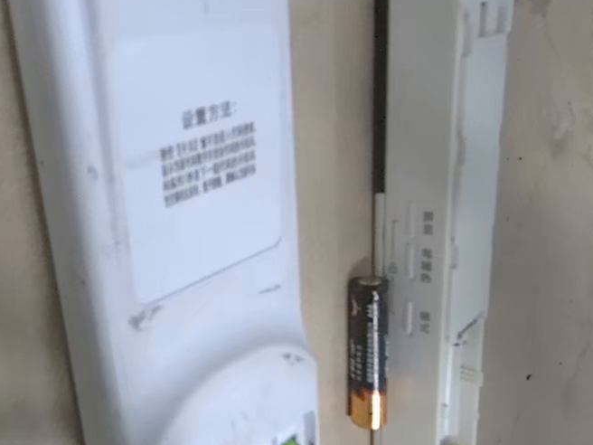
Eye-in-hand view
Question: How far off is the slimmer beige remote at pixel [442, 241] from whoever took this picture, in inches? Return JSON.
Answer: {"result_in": 7.1}

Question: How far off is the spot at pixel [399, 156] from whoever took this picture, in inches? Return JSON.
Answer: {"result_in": 7.2}

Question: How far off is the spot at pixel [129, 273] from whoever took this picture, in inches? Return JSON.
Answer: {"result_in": 3.9}

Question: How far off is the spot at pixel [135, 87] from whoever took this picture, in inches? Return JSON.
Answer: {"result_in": 3.7}

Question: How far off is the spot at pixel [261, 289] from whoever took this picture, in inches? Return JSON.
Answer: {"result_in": 5.0}

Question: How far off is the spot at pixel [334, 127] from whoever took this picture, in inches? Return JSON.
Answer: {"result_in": 6.7}

